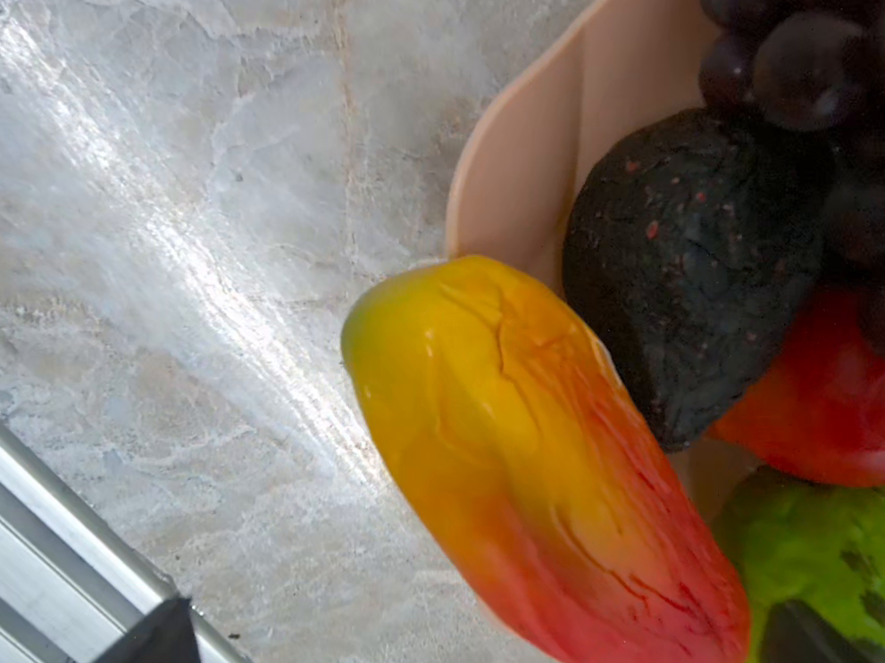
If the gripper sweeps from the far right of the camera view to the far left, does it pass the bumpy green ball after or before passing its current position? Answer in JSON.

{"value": "before"}

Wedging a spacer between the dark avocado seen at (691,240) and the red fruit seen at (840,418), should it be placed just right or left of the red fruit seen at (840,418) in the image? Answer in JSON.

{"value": "left"}

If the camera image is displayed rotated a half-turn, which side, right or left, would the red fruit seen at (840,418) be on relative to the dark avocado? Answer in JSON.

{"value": "left"}

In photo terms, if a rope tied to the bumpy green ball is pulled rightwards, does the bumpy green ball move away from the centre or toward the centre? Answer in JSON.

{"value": "away from the centre"}

